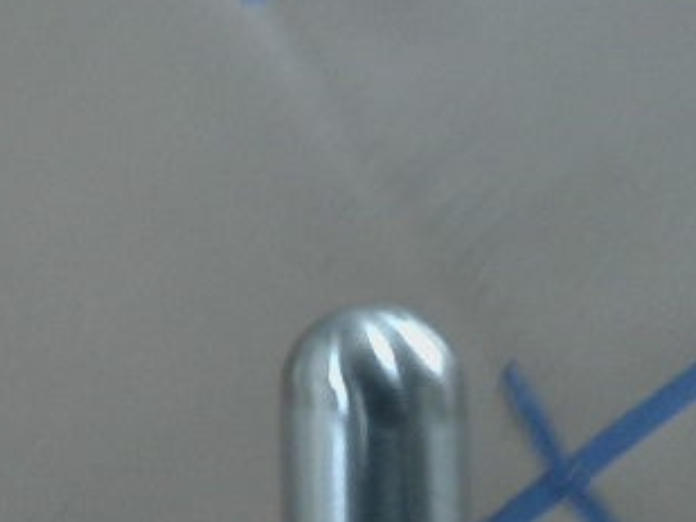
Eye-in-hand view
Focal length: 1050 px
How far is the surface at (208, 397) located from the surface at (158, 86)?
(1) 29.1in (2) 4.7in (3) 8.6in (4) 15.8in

2

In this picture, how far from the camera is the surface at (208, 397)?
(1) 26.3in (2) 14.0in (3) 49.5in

2

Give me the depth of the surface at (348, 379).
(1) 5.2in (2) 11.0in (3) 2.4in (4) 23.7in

1

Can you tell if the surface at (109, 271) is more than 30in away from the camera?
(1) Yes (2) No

2

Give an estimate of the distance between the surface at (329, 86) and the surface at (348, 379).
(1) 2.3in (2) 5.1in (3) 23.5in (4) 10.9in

4

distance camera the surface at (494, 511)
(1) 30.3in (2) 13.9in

2

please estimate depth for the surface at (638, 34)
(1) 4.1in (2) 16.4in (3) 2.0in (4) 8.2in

2

